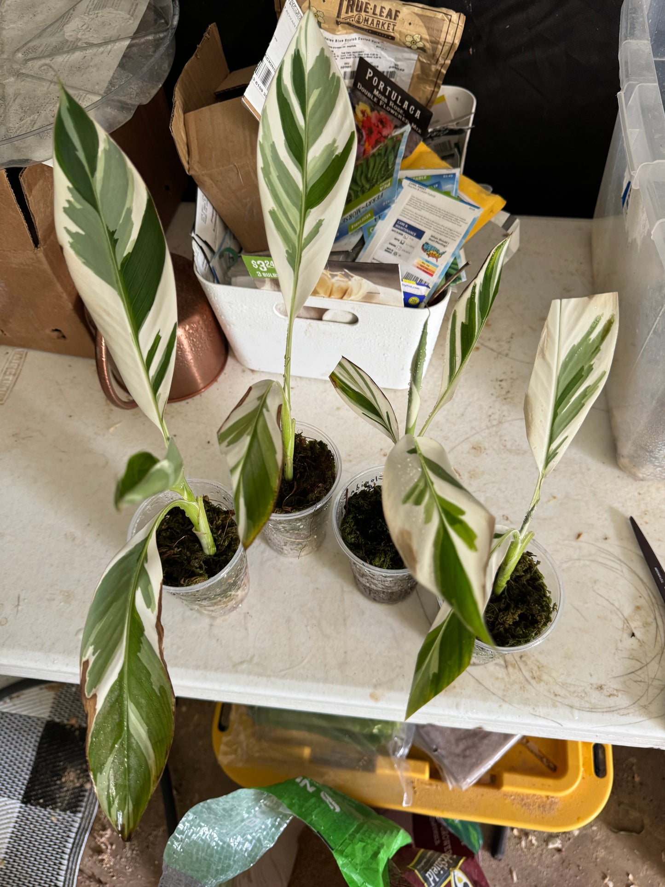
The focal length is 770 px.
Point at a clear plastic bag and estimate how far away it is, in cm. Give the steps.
Location: (315, 744)
Opposite edges: (225, 735), (408, 753)
Apparent size = sqrt((408 - 225)^2 + (753 - 735)^2) = 184 px
Real size: about 22.4 cm
Depth = focal length * real size / apparent size = 770 * 22.4 / 184 = 93.7 cm
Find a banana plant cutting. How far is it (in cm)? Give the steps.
Location: (144, 365)
Opposite edges: (64, 94), (133, 828)
Apparent size = sqrt((133 - 64)^2 + (828 - 94)^2) = 737 px
Real size: about 48.3 cm
Depth = focal length * real size / apparent size = 770 * 48.3 / 737 = 50.5 cm
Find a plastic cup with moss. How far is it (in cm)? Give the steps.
Location: (522, 606)
Opposite edges: (482, 664), (551, 556)
Apparent size = sqrt((551 - 482)^2 + (664 - 556)^2) = 128 px
Real size: about 10.4 cm
Depth = focal length * real size / apparent size = 770 * 10.4 / 128 = 62.6 cm
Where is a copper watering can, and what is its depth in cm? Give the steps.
Location: (189, 343)
Opposite edges: (114, 405), (212, 310)
Apparent size = sqrt((212 - 114)^2 + (405 - 310)^2) = 136 px
Real size: about 13.8 cm
Depth = focal length * real size / apparent size = 770 * 13.8 / 136 = 78.1 cm
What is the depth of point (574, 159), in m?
0.958
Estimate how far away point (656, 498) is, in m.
0.750
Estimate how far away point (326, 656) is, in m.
0.687
